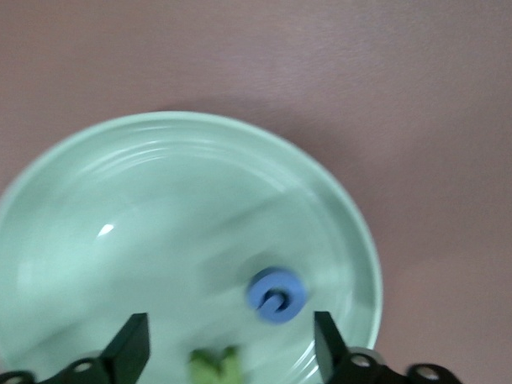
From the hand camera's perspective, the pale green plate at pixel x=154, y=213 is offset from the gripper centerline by 5 centimeters up.
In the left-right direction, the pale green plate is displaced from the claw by 4 centimeters left.
